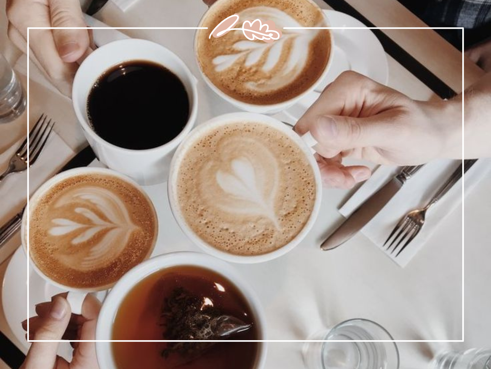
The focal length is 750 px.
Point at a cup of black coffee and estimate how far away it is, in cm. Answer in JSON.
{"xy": [135, 107], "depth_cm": 60.5}
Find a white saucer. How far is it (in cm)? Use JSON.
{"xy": [347, 57], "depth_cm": 65.7}
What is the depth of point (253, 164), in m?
0.58
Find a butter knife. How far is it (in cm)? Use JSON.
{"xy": [369, 208], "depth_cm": 63.1}
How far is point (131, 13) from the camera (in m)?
0.67
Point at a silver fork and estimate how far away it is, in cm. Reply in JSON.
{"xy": [418, 215], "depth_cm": 63.5}
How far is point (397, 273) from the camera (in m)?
0.64
